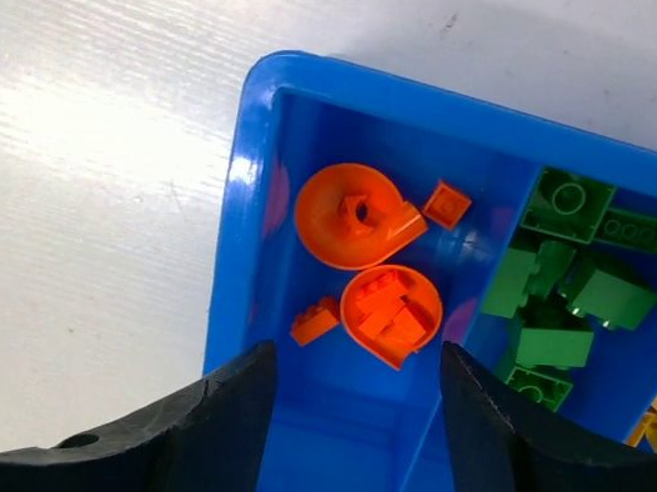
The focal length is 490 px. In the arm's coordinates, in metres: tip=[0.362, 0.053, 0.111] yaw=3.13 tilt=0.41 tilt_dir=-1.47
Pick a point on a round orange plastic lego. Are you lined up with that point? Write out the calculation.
Round orange plastic lego: pixel (354, 219)
Spot straight below the gripper: (371, 256)
Error right in the image ≈ -0.007 m
Error up in the image ≈ 0.018 m
Image right, in the arm's axes = (cos(yaw), sin(yaw)) = (cos(3.13), sin(3.13)) = (-1.000, 0.012)
Image up, in the arm's axes = (-sin(yaw), cos(yaw)) = (-0.012, -1.000)
Move = error right × image right + error up × image up = -0.007 × (-1.000, 0.012) + 0.018 × (-0.012, -1.000) = (0.007, -0.018) m
New position = tip + move = (0.362, 0.053) + (0.007, -0.018) = (0.369, 0.035) m
Length of the move = √(0.007² + (-0.018)²) = 0.019 m
Lined up (within 0.02 m)? 0.019 < 0.02, so yes
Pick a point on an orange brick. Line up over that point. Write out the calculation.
Orange brick: pixel (384, 289)
Spot straight below the gripper: (371, 256)
Error right in the image ≈ 0.005 m
Error up in the image ≈ -0.016 m
Image right, in the arm's axes = (cos(yaw), sin(yaw)) = (cos(3.13), sin(3.13)) = (-1.000, 0.012)
Image up, in the arm's axes = (-sin(yaw), cos(yaw)) = (-0.012, -1.000)
Move = error right × image right + error up × image up = 0.005 × (-1.000, 0.012) + (-0.016) × (-0.012, -1.000) = (-0.005, 0.016) m
New position = tip + move = (0.362, 0.053) + (-0.005, 0.016) = (0.357, 0.069) m
Length of the move = √((-0.005)² + 0.016²) = 0.017 m
Lined up already (within 0.02 m)? 0.017 < 0.02, so yes
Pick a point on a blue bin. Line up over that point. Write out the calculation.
Blue bin: pixel (356, 478)
Spot straight below the gripper: (371, 256)
Error right in the image ≈ -0.007 m
Error up in the image ≈ -0.111 m
Image right, in the arm's axes = (cos(yaw), sin(yaw)) = (cos(3.13), sin(3.13)) = (-1.000, 0.012)
Image up, in the arm's axes = (-sin(yaw), cos(yaw)) = (-0.012, -1.000)
Move = error right × image right + error up × image up = -0.007 × (-1.000, 0.012) + (-0.111) × (-0.012, -1.000) = (0.008, 0.111) m
New position = tip + move = (0.362, 0.053) + (0.008, 0.111) = (0.370, 0.164) m
Length of the move = √(0.008² + 0.111²) = 0.111 m
Lined up already (within 0.02 m)? 0.111 ≥ 0.02, so no
